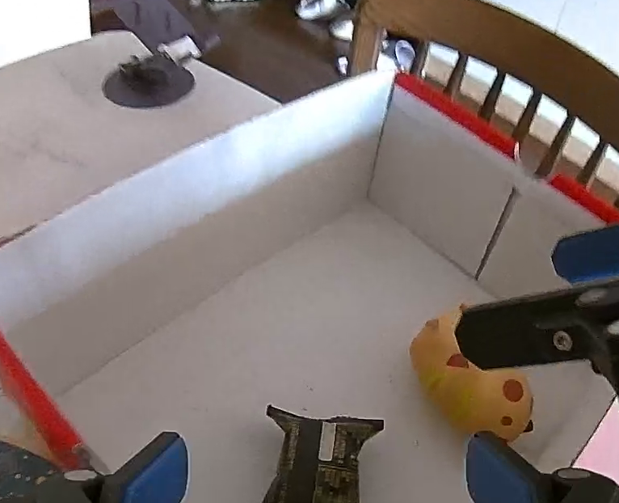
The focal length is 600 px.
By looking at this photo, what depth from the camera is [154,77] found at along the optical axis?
524 mm

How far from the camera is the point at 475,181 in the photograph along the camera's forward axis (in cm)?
35.7

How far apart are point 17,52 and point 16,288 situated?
1.158 metres

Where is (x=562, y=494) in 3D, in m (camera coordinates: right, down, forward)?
(0.043, 0.041, 0.091)

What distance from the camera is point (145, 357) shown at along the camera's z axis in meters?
0.323

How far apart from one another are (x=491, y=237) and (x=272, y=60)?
190.6cm

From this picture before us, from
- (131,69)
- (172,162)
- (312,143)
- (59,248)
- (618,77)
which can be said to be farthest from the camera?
(618,77)

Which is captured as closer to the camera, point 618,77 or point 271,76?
point 618,77

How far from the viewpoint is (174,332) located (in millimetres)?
337

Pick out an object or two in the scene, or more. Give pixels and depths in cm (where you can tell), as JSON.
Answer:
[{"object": "white cardboard box", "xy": [204, 181], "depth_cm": 30.0}, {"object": "dark snack packet", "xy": [318, 479], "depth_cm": 25.6}, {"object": "yellow spotted pig toy", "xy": [467, 382]}]

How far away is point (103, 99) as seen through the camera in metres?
0.499

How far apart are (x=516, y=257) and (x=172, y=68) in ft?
1.178

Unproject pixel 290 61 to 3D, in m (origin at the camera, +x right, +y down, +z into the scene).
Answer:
(-0.071, -0.693, 2.137)

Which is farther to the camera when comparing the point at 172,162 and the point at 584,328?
the point at 172,162

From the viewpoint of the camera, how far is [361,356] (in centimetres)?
34.3

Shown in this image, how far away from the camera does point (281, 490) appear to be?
0.838ft

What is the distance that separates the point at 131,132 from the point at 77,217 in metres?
0.242

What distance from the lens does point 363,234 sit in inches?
16.23
